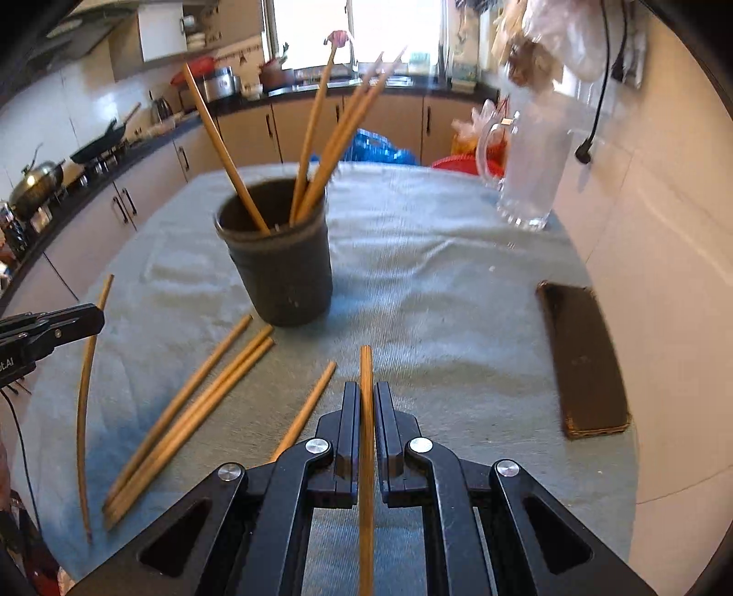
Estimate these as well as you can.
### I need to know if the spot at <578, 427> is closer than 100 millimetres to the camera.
No.

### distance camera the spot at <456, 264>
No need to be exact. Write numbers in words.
Two hundred seventy-seven millimetres.

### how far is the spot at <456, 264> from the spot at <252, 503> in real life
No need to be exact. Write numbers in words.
Two hundred seventy-two millimetres.

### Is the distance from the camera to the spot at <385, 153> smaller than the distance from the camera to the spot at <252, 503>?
No.

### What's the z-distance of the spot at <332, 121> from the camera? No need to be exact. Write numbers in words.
One thousand one hundred ten millimetres.

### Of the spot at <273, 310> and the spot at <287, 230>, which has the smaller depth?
The spot at <287, 230>.

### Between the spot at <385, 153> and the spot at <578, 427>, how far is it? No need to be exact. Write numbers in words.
Seven hundred thirty-nine millimetres.

